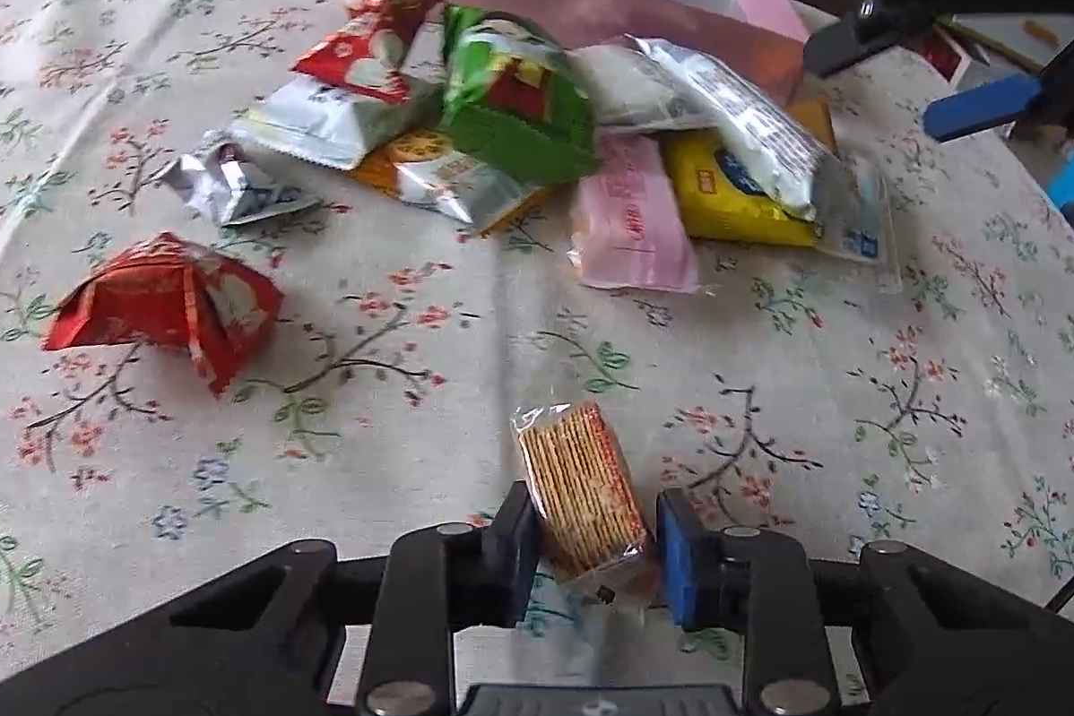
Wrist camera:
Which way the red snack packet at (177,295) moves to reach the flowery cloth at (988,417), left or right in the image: right.
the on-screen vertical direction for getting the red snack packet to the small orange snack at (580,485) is down
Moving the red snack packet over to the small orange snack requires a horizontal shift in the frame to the right.
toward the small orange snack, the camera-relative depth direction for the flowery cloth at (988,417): closer
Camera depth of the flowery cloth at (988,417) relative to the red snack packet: farther.
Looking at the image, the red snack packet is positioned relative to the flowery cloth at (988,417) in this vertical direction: up.
